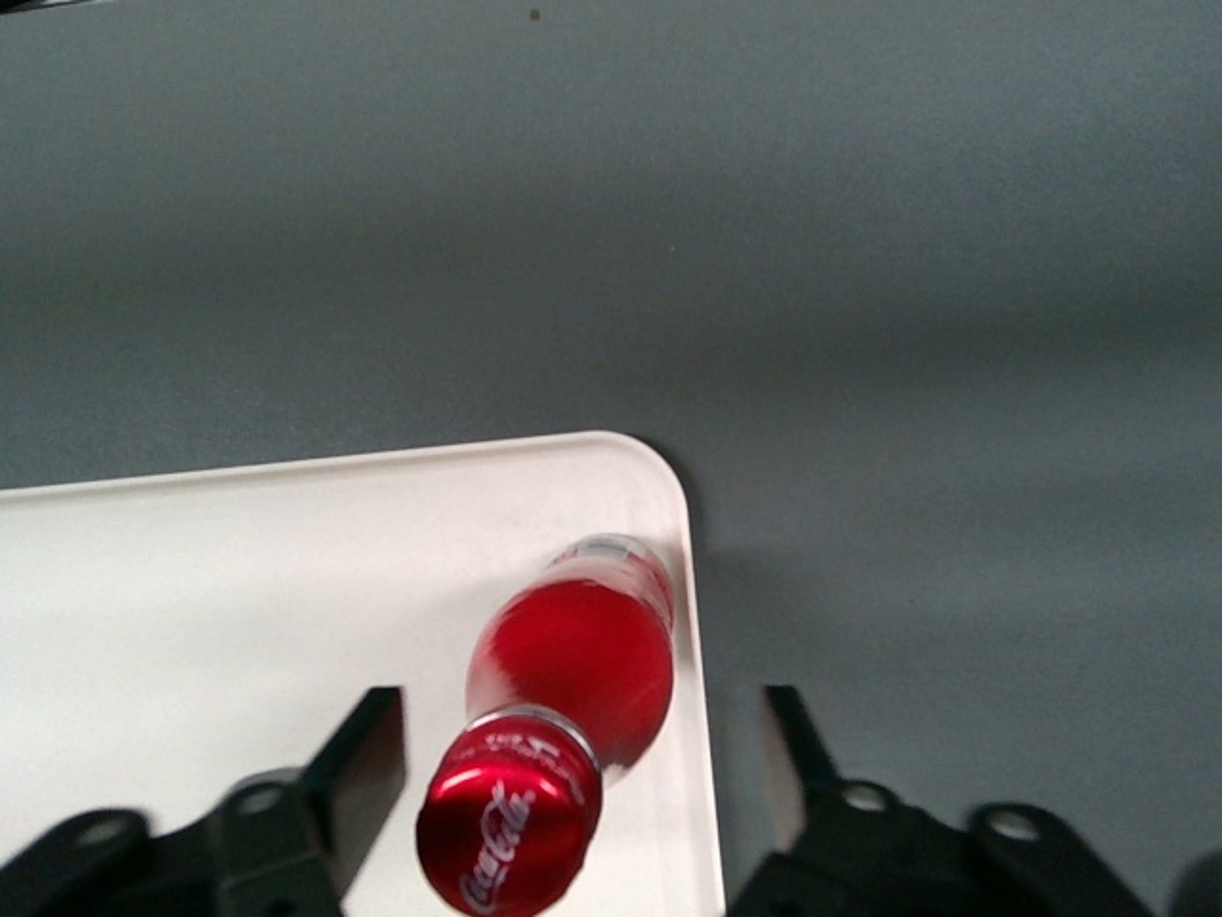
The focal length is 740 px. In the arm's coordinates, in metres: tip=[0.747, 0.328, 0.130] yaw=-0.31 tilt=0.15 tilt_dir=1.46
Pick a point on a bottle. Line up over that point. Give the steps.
Bottle: at (569, 677)
Where the gripper would land: (573, 712)
Offset right in the picture ≈ -0.001 m
Offset up in the picture ≈ 0.008 m
Picture right, in the arm's axes = (cos(yaw), sin(yaw)) = (cos(-0.31), sin(-0.31)) = (0.952, -0.305)
Picture up, in the arm's axes = (-sin(yaw), cos(yaw)) = (0.305, 0.952)
Move = offset right · picture right + offset up · picture up = -0.001 · (0.952, -0.305) + 0.008 · (0.305, 0.952) = (0.001, 0.008) m
Goal = tip + move = (0.747, 0.328) + (0.001, 0.008) = (0.748, 0.336) m
Length of the move = √(0.001² + 0.008²) = 0.008 m
Lined up before the move (within 0.02 m)? 0.008 < 0.02, so yes
